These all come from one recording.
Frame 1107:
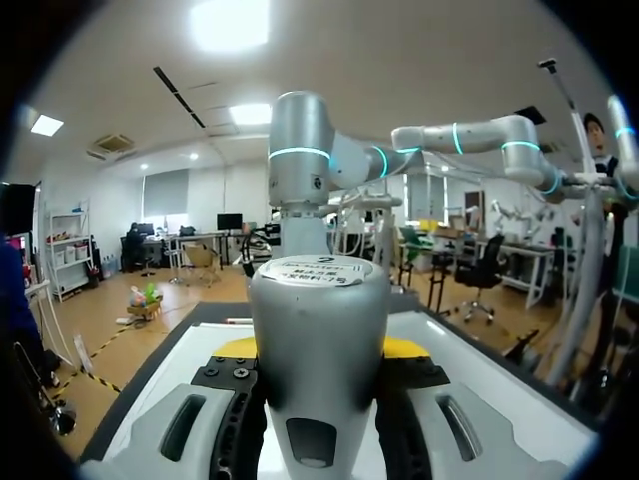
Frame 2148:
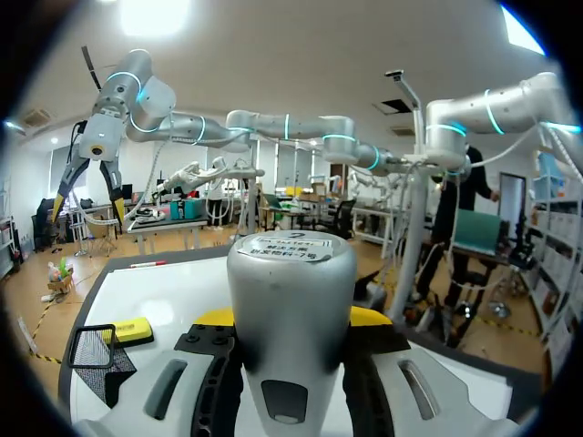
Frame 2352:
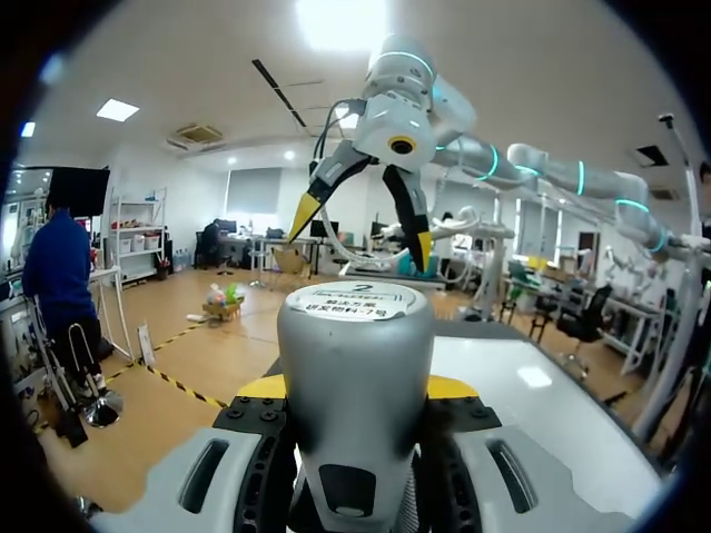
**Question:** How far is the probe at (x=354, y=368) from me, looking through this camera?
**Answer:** Roughly 0.056 meters.

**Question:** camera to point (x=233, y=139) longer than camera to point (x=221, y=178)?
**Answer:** no

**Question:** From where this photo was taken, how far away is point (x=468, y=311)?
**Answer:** About 2.218 meters.

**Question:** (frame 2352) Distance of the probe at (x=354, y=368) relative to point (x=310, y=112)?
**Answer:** Roughly 3.468 meters.

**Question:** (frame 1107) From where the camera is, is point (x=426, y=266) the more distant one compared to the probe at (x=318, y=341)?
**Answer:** yes

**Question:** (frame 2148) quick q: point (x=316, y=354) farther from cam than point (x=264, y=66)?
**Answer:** no

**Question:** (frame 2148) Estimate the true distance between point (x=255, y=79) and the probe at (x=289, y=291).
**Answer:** Around 3.127 meters, point to point.

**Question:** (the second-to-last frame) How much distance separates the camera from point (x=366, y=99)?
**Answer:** Looks like 2.568 meters.

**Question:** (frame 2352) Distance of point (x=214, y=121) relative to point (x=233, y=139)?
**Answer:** 0.837 meters

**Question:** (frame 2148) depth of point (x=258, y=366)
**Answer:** Close to 0.067 meters.

